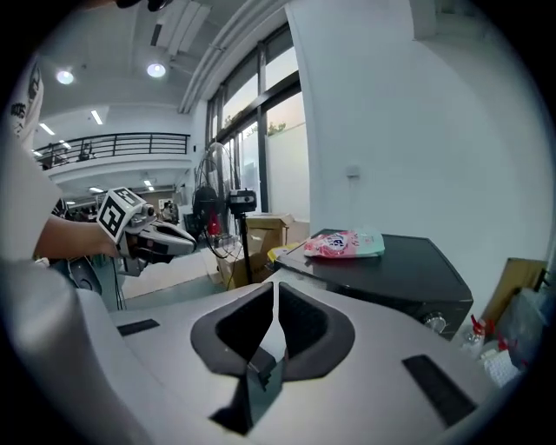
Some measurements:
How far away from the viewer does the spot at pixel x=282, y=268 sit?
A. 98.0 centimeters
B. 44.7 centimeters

B

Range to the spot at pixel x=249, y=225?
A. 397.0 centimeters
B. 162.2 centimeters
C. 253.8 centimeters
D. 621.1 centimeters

B

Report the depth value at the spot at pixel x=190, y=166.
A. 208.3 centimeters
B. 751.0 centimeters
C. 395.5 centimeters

C

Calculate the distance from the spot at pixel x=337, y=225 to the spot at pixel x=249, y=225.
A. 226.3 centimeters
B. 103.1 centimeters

B

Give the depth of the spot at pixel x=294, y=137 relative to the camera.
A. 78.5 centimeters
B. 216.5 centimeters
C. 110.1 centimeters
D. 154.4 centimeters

D

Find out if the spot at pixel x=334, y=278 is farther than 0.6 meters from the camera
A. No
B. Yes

A

